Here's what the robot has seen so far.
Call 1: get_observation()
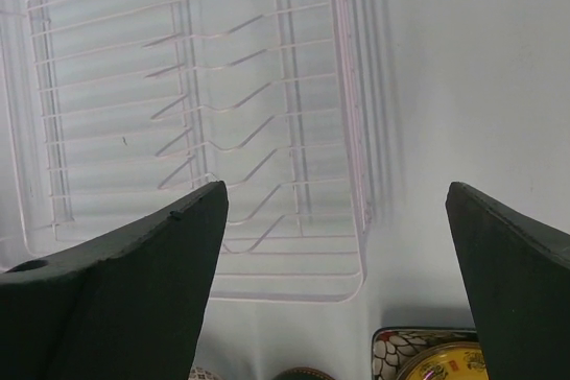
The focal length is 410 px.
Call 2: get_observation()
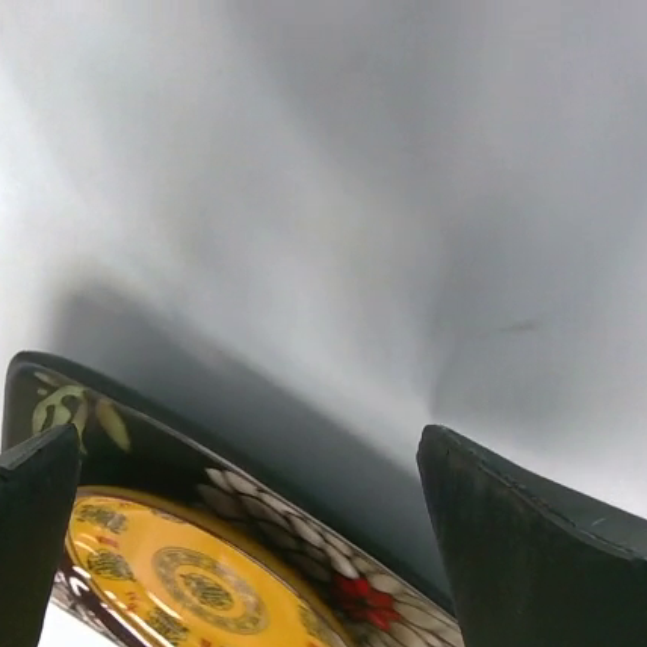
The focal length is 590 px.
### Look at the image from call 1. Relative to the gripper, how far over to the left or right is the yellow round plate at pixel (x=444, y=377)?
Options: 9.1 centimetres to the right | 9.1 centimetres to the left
9.1 centimetres to the right

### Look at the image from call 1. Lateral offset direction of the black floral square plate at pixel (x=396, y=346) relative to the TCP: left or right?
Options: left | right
right

